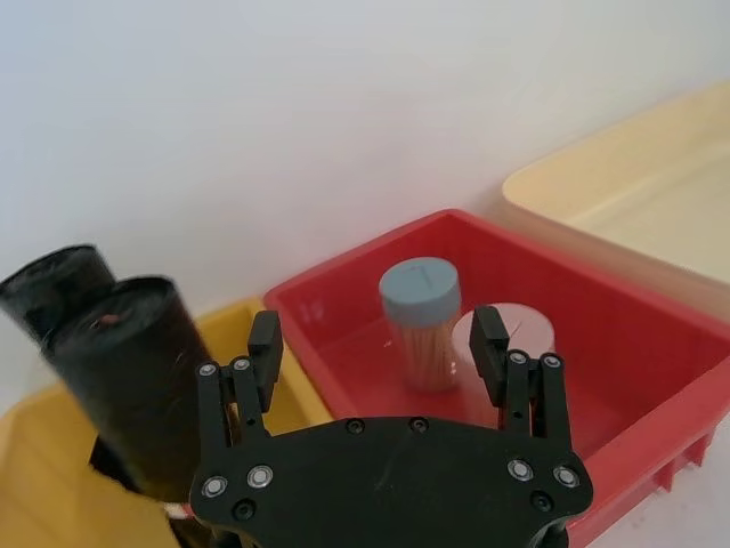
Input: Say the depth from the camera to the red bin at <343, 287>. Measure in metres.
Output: roughly 0.37 m
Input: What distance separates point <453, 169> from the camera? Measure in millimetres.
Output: roughly 402 mm
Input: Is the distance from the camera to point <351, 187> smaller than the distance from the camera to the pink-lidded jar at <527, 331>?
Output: no
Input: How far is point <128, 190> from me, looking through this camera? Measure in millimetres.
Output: roughly 288 mm
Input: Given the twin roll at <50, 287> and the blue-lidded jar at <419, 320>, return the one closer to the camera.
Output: the twin roll
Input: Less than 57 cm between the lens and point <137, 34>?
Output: yes
